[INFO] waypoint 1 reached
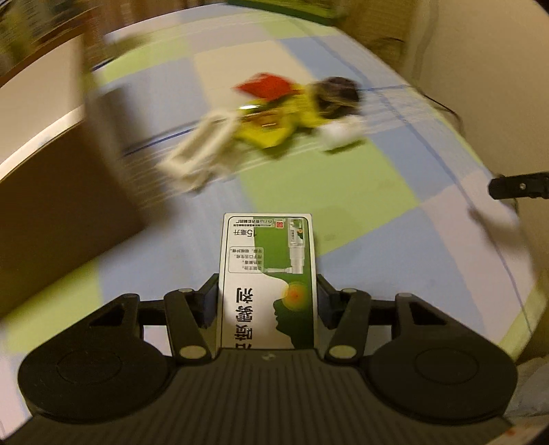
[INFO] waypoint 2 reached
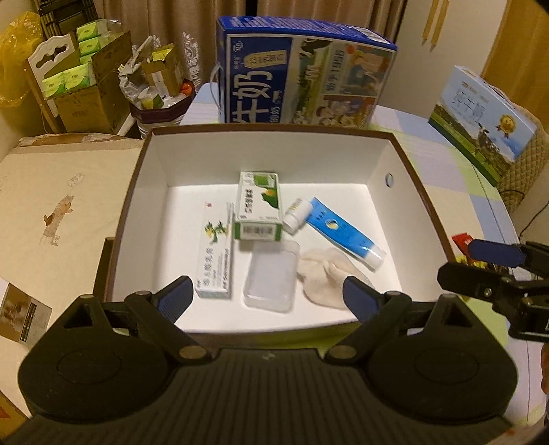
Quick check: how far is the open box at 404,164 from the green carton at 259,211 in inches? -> 8.1
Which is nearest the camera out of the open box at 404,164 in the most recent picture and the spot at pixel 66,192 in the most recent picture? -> open box at 404,164 in the most recent picture
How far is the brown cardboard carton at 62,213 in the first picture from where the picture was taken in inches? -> 4.8
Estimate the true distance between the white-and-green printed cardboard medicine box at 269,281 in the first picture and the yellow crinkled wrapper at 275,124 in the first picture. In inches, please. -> 6.1
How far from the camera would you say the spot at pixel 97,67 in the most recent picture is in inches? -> 27.2
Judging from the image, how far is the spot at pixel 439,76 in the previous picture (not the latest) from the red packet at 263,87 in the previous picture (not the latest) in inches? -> 29.8
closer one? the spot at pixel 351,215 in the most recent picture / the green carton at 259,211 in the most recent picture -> green carton at 259,211 in the most recent picture
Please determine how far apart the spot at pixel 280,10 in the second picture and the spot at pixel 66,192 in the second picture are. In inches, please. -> 52.7
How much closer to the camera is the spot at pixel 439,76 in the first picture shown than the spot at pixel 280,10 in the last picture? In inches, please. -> 17.4
